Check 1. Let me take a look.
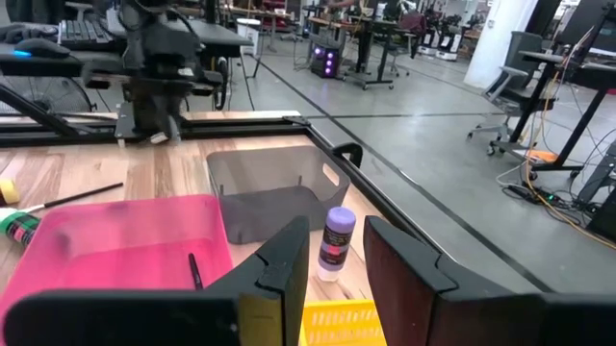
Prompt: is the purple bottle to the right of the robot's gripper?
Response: Yes

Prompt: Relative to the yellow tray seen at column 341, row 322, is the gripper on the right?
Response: No

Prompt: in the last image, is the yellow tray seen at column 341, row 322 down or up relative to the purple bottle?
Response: down

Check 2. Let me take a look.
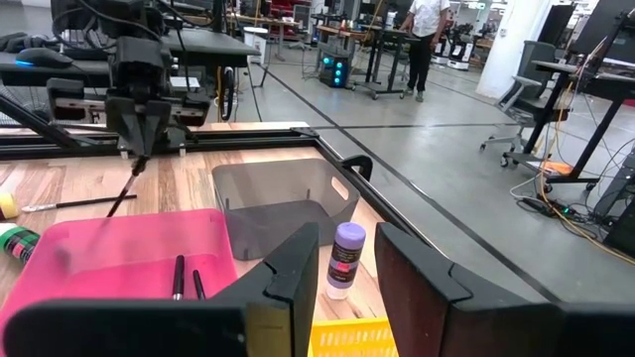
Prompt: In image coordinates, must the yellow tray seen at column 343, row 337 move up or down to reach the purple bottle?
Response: up

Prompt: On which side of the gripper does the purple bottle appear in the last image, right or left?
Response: right

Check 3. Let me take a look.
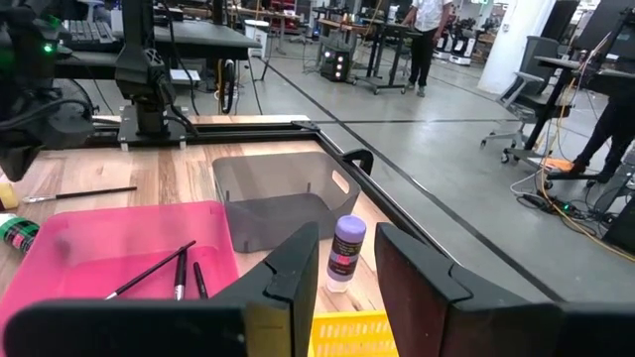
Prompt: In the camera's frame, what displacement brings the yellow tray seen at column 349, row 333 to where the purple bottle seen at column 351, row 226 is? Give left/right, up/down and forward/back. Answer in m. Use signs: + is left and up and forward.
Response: (-0.007, 0.097, 0.046)

